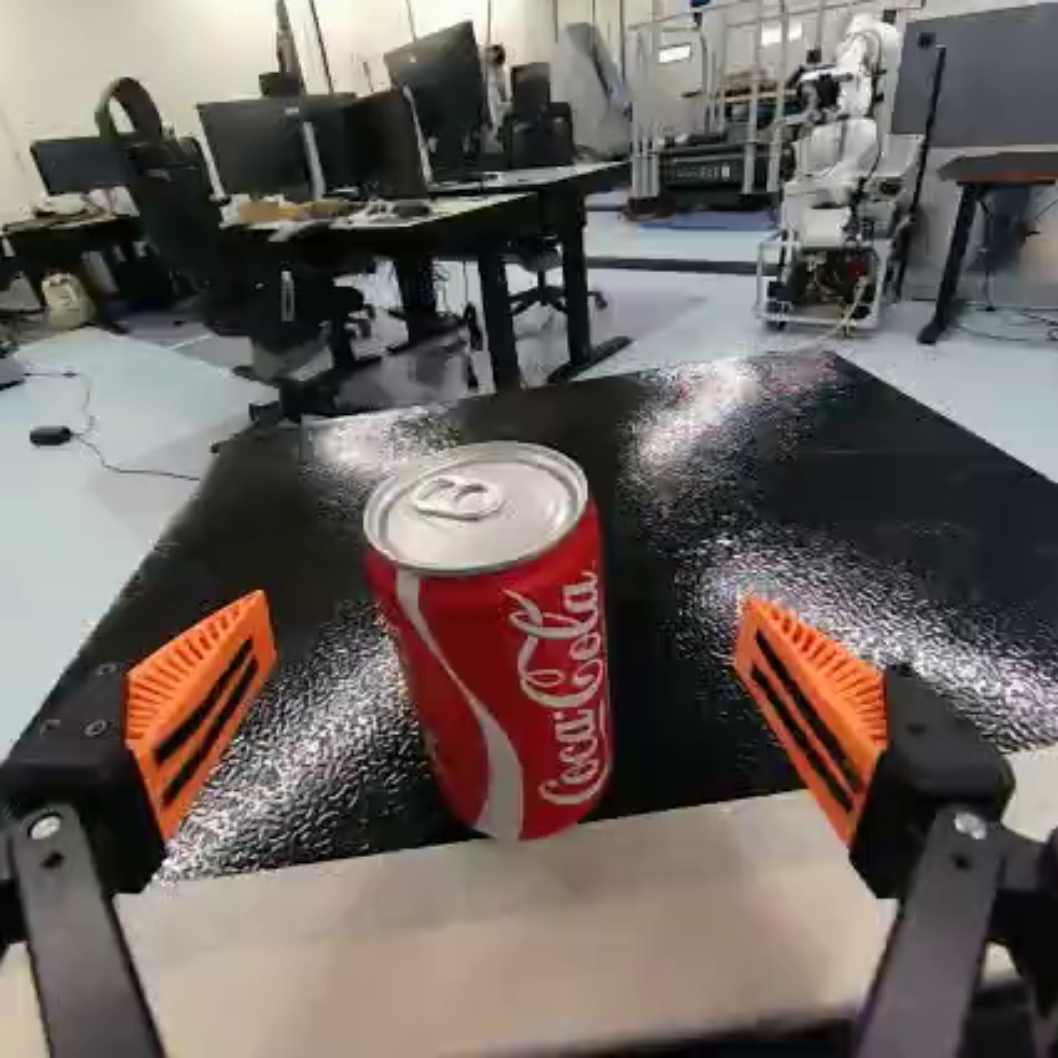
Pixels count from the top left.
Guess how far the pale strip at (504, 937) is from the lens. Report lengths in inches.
about 6 in
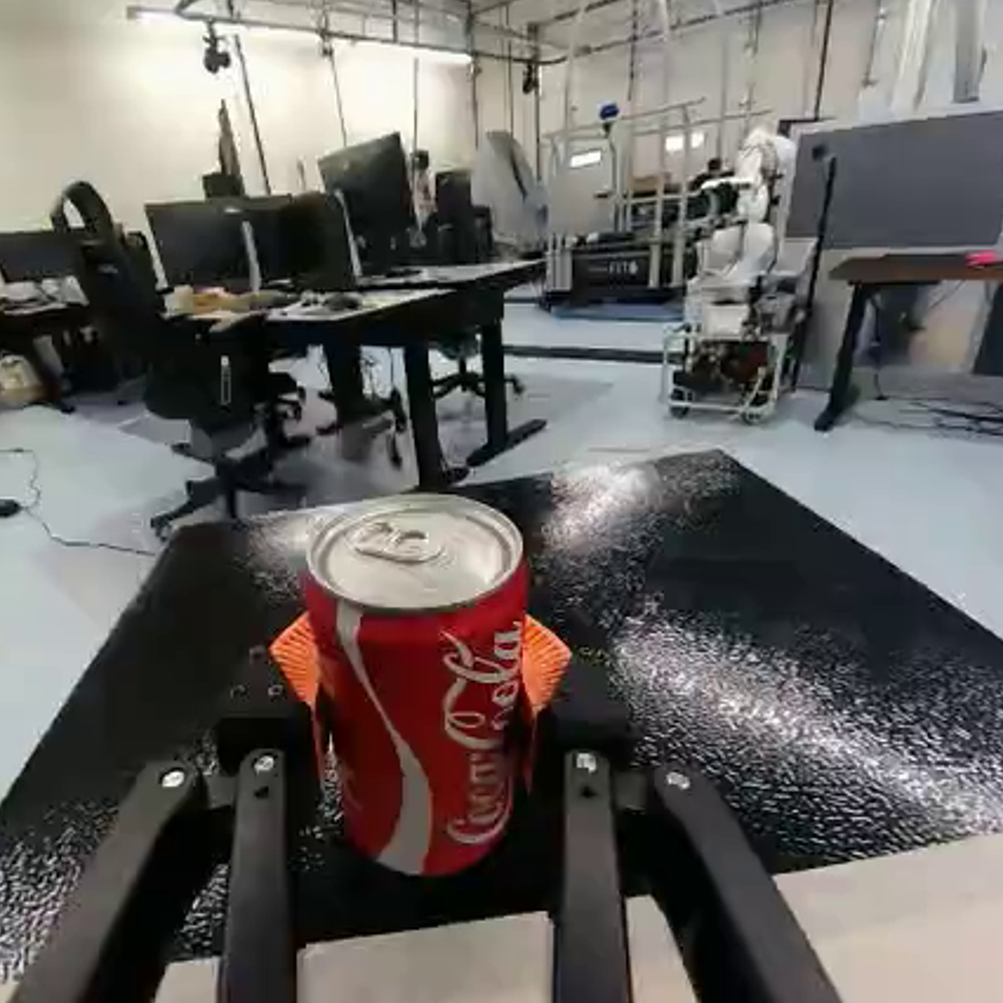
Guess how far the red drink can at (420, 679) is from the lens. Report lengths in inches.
about 5 in
